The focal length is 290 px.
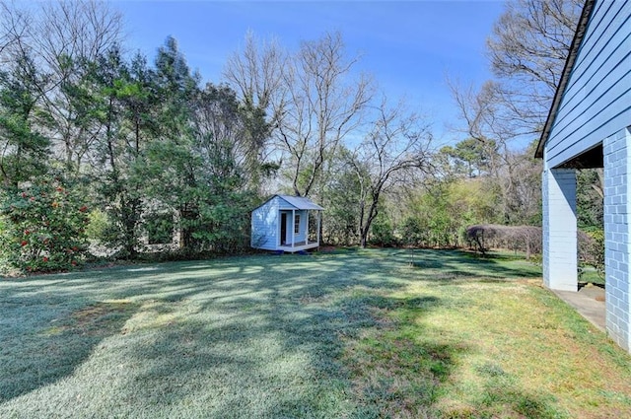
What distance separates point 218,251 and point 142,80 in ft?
22.0

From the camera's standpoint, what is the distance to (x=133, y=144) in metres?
10.3

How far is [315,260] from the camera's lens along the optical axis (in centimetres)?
965

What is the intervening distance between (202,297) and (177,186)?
19.2 feet

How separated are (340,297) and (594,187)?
12829mm

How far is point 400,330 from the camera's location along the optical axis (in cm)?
355

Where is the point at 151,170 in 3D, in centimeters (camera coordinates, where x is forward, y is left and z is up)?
(890, 508, 122)

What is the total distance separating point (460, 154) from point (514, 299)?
767 inches

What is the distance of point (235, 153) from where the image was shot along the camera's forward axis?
11.5 meters

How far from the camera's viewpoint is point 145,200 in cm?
964

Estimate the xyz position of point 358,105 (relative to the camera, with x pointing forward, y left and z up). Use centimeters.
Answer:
(1558, -232, 561)

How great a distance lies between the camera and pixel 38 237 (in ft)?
22.3

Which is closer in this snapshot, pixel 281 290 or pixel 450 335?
pixel 450 335

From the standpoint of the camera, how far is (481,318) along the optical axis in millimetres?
3947

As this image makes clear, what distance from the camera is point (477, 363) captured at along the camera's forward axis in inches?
108

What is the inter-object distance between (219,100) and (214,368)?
10739 mm

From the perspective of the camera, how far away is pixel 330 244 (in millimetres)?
15750

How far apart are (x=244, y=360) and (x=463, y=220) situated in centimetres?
1386

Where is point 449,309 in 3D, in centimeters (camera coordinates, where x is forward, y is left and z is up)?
(438, -204, -152)

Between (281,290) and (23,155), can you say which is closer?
(281,290)

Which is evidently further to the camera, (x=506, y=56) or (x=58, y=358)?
(x=506, y=56)

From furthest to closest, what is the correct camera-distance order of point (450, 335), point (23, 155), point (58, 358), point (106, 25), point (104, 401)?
point (106, 25) → point (23, 155) → point (450, 335) → point (58, 358) → point (104, 401)

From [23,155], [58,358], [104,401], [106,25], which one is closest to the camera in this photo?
[104,401]
